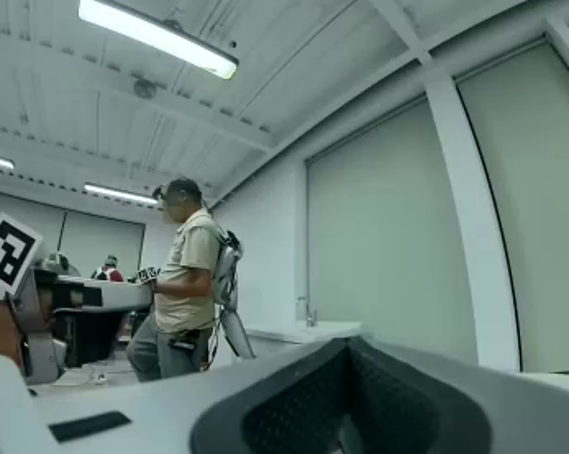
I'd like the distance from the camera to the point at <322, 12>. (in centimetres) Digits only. 140.9
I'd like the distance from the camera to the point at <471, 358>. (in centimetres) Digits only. 106.6
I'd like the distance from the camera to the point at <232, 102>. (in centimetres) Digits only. 238.8
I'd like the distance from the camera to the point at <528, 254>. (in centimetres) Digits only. 89.2
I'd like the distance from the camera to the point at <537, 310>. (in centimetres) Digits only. 80.9
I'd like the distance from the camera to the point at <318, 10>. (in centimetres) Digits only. 140.0
